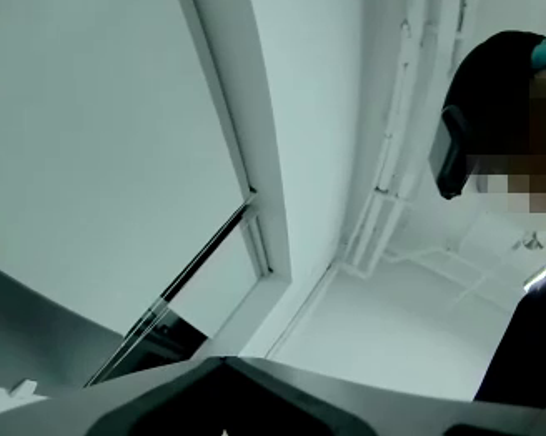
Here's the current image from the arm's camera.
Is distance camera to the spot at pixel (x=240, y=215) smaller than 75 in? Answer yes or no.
Yes.
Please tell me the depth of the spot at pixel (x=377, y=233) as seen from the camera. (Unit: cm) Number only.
250.4
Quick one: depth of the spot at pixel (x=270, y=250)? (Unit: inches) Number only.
60.9
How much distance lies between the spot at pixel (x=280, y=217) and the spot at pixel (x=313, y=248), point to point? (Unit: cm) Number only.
75.0
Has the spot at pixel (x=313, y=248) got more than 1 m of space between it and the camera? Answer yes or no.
Yes.
